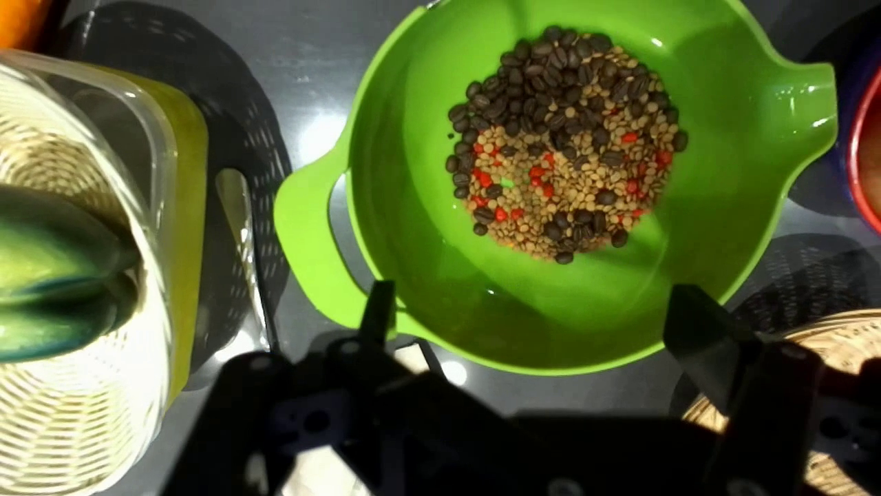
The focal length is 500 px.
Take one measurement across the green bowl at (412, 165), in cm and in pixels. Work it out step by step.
True size ≈ 21.8 cm
Opposite edges: (281, 188), (789, 188)
Apparent size = 789 - 281 = 508 px
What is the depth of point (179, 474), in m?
0.078
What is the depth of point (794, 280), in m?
0.318
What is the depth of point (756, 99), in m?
0.211
